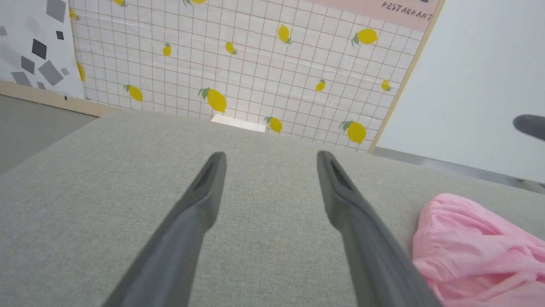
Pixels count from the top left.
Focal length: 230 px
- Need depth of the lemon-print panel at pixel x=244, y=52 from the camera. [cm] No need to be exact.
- 85 cm.
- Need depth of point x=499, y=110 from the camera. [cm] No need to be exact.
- 108 cm.
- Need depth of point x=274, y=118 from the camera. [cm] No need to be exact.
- 98 cm.
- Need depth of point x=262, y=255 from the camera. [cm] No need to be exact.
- 23 cm.
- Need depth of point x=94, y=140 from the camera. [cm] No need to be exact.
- 33 cm.
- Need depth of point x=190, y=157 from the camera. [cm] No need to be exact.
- 34 cm.
